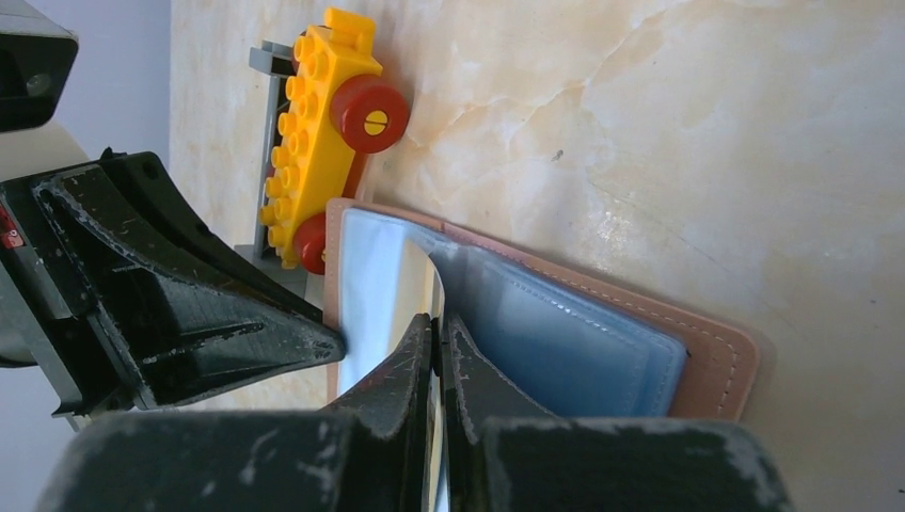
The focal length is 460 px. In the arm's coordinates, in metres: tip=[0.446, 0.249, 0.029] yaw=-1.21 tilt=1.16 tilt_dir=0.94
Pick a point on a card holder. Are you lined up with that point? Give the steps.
Card holder: pixel (592, 362)
Going straight down, the gripper lands at: (464, 320)
Error right in the picture ≈ 0.053 m
Error up in the picture ≈ -0.004 m
Picture right, in the arm's axes = (cos(yaw), sin(yaw)) = (cos(-1.21), sin(-1.21)) = (0.353, -0.936)
Picture up, in the arm's axes = (-sin(yaw), cos(yaw)) = (0.936, 0.353)
Move = error right × picture right + error up × picture up = 0.053 × (0.353, -0.936) + (-0.004) × (0.936, 0.353) = (0.015, -0.051) m
New position = tip + move = (0.446, 0.249) + (0.015, -0.051) = (0.461, 0.198) m
Length of the move = √(0.015² + (-0.051)²) = 0.053 m
Lined up (within 0.02 m)? 0.053 ≥ 0.02, so no
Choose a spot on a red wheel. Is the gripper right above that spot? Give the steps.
Red wheel: pixel (368, 107)
Going straight down, the gripper lands at: (464, 320)
Error right in the picture ≈ -0.028 m
Error up in the picture ≈ 0.075 m
Picture right, in the arm's axes = (cos(yaw), sin(yaw)) = (cos(-1.21), sin(-1.21)) = (0.353, -0.936)
Picture up, in the arm's axes = (-sin(yaw), cos(yaw)) = (0.936, 0.353)
Move = error right × picture right + error up × picture up = -0.028 × (0.353, -0.936) + 0.075 × (0.936, 0.353) = (0.060, 0.053) m
New position = tip + move = (0.446, 0.249) + (0.060, 0.053) = (0.506, 0.302) m
Length of the move = √(0.060² + 0.053²) = 0.080 m
Lined up (within 0.02 m)? 0.080 ≥ 0.02, so no
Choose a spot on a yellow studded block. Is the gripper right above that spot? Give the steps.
Yellow studded block: pixel (312, 157)
Going straight down, the gripper lands at: (464, 320)
Error right in the picture ≈ -0.057 m
Error up in the picture ≈ 0.061 m
Picture right, in the arm's axes = (cos(yaw), sin(yaw)) = (cos(-1.21), sin(-1.21)) = (0.353, -0.936)
Picture up, in the arm's axes = (-sin(yaw), cos(yaw)) = (0.936, 0.353)
Move = error right × picture right + error up × picture up = -0.057 × (0.353, -0.936) + 0.061 × (0.936, 0.353) = (0.037, 0.075) m
New position = tip + move = (0.446, 0.249) + (0.037, 0.075) = (0.483, 0.324) m
Length of the move = √(0.037² + 0.075²) = 0.084 m
Lined up (within 0.02 m)? 0.084 ≥ 0.02, so no
